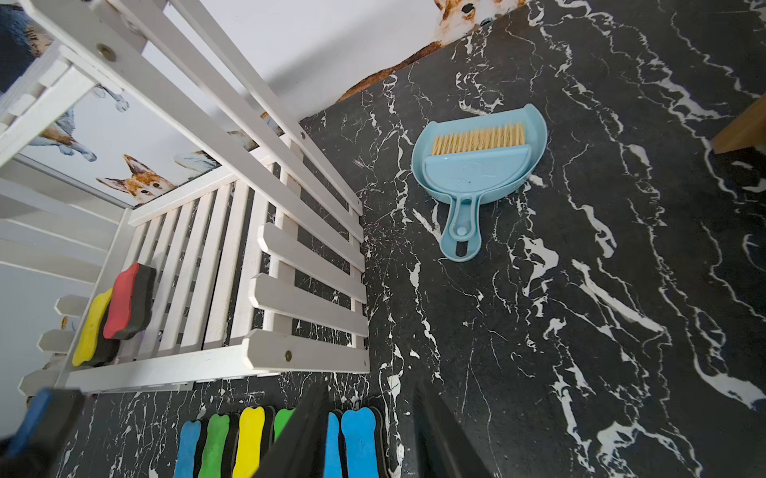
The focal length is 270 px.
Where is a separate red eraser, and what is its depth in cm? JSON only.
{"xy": [129, 317], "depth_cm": 26.4}
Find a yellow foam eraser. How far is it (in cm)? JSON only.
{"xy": [89, 337], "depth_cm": 28.0}
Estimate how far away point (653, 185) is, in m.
0.243
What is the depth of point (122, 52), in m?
0.123
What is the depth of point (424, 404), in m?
0.082
